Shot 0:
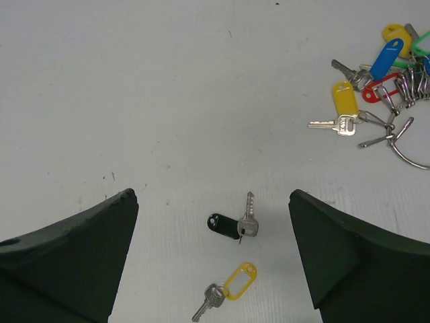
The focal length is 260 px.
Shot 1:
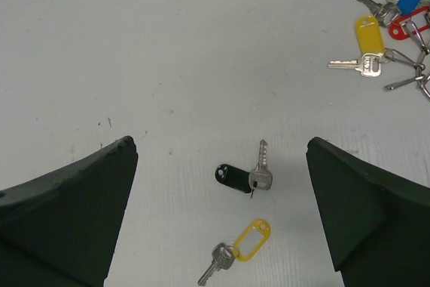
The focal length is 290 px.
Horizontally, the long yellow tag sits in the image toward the right.
